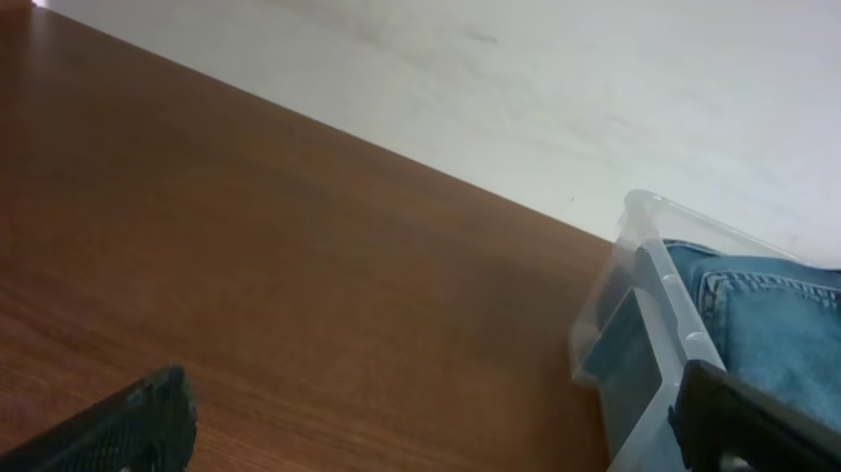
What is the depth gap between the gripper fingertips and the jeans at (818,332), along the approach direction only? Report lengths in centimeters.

17.5 cm

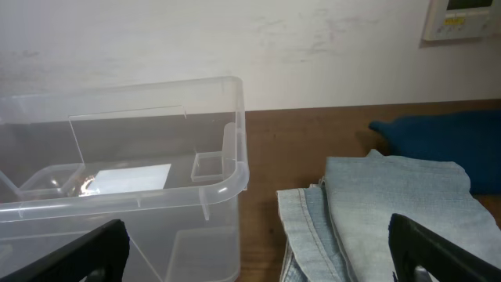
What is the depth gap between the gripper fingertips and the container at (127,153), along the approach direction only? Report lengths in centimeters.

33.8 cm

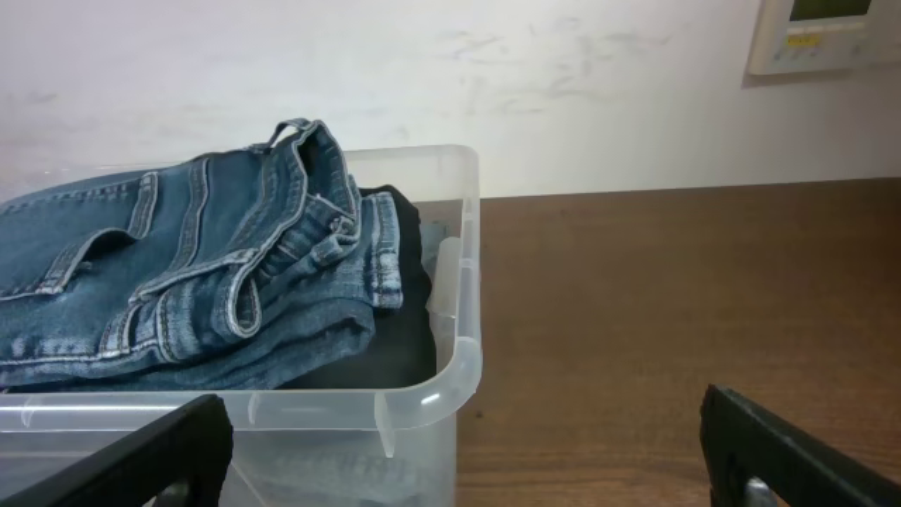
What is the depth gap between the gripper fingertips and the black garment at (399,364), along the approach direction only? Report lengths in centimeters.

9.7 cm

